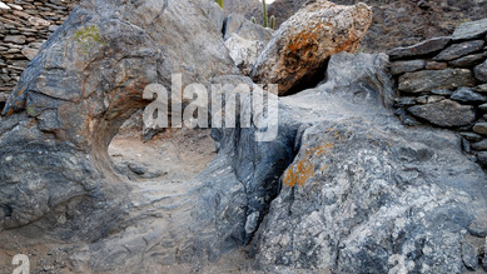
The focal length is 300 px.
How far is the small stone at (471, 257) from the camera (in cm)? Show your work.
Endpoints: (469, 241), (471, 270)
Actual size ~ 21.3 cm
Size in pixels = sqrt((471 - 469)**2 + (270 - 241)**2) = 29 px
Depth = focal length * actual size / size in pixels = 300 * 21.3 / 29 = 220.3 cm
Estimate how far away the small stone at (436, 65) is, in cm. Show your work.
Endpoints: (425, 65), (447, 65)
Actual size ~ 24.8 cm
Size in pixels = 447 - 425 = 22 px
Depth = focal length * actual size / size in pixels = 300 * 24.8 / 22 = 338.2 cm
